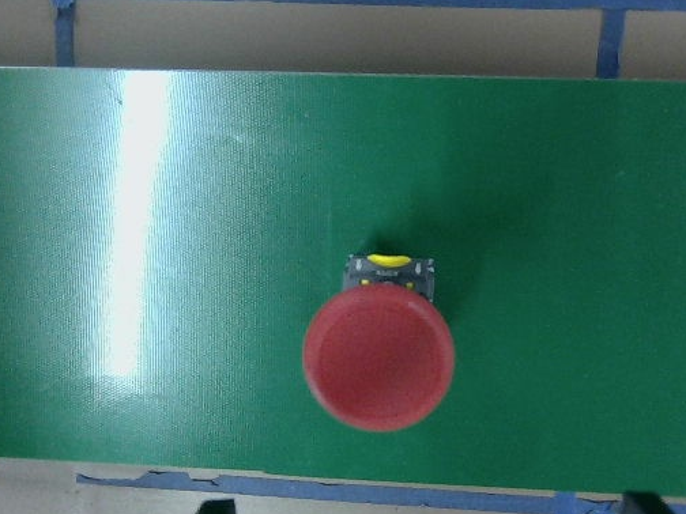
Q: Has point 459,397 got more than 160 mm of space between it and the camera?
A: Yes.
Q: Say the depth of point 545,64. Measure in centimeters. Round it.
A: The depth is 28 cm.
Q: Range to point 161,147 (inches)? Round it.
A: Close to 9 in.
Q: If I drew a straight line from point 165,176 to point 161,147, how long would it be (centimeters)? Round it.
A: Around 1 cm, point to point.
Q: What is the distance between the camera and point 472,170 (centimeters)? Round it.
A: About 22 cm from the camera.
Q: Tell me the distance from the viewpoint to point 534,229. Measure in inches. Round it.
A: 9 in, roughly.
